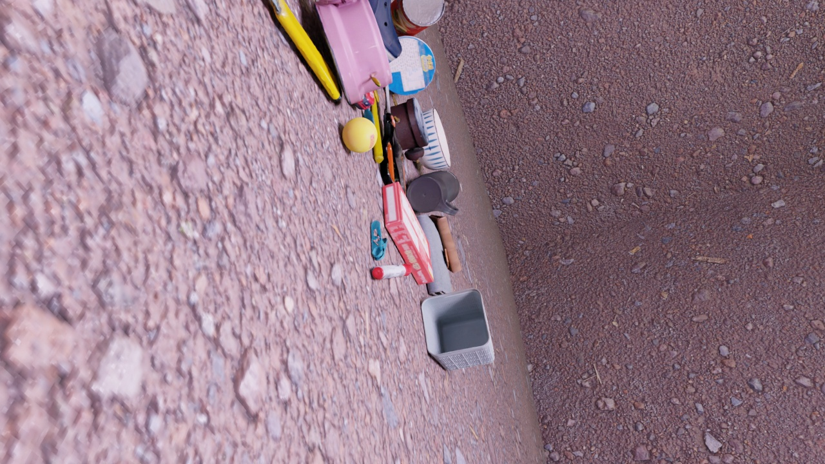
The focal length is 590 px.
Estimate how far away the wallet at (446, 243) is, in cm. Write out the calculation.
Edges: (437, 215), (457, 272)
Real size across the view ≈ 11.0 cm
Size in pixels = √((457 − 437)² + (272 − 215)²) = 60 px
Depth = focal length × real size ÷ size in pixels = 590 × 11.0 ÷ 60 = 108.2 cm
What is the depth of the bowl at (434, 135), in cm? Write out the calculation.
Edges: (433, 108), (433, 170)
Real size across the view ≈ 11.8 cm
Size in pixels = 170 − 108 = 62 px
Depth = focal length × real size ÷ size in pixels = 590 × 11.8 ÷ 62 = 112.3 cm
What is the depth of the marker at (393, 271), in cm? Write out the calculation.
Edges: (371, 274), (411, 268)
Real size across the view ≈ 5.0 cm
Size in pixels = √((411 − 371)² + (274 − 268)²) = 40 px
Depth = focal length × real size ÷ size in pixels = 590 × 5.0 ÷ 40 = 73.8 cm
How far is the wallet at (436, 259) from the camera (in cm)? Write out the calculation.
Edges: (427, 214), (439, 294)
Real size across the view ≈ 13.5 cm
Size in pixels = √((439 − 427)² + (294 − 214)²) = 81 px
Depth = focal length × real size ÷ size in pixels = 590 × 13.5 ÷ 81 = 98.3 cm
